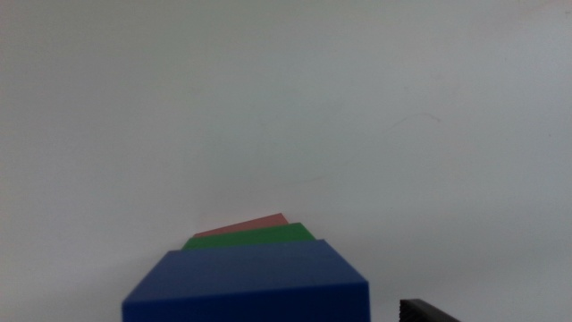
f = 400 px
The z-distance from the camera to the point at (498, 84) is 21.2 cm.
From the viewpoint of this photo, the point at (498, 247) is 22.2 cm away.
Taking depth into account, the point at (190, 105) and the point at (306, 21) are 7.5 cm apart.
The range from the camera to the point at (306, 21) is 21.1 cm.
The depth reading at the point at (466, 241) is 22.2 cm.
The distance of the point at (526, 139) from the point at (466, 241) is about 6.3 cm.
